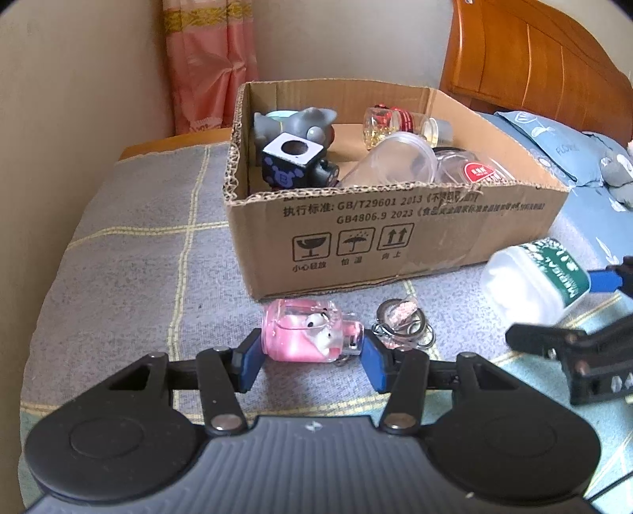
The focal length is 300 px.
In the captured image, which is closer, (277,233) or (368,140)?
(277,233)

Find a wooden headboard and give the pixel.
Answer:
[526, 51]

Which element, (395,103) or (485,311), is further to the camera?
(395,103)

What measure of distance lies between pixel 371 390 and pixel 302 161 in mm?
139

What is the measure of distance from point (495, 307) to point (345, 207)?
0.457 ft

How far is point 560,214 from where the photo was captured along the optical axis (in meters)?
0.279

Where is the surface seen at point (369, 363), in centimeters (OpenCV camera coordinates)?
(2.4, 4.2, 12.0)

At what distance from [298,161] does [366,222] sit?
6.2 cm

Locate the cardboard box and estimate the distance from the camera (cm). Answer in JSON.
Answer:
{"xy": [396, 237], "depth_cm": 16.1}

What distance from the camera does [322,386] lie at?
150 mm

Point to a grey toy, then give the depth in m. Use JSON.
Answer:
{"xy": [293, 123], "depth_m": 0.226}

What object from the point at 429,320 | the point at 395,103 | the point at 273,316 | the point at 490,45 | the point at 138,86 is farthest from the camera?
the point at 490,45

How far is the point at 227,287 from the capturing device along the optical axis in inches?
7.41

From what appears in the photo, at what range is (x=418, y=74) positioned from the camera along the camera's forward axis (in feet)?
3.056

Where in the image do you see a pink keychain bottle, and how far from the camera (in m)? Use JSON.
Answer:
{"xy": [313, 336], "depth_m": 0.133}

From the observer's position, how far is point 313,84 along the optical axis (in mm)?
301

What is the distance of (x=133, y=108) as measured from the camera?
444 mm

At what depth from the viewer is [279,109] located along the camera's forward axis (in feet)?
1.039

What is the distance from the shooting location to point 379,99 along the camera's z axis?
1.071 ft

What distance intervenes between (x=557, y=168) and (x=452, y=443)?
995mm

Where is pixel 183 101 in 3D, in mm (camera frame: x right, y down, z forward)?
(-348, -441, 641)
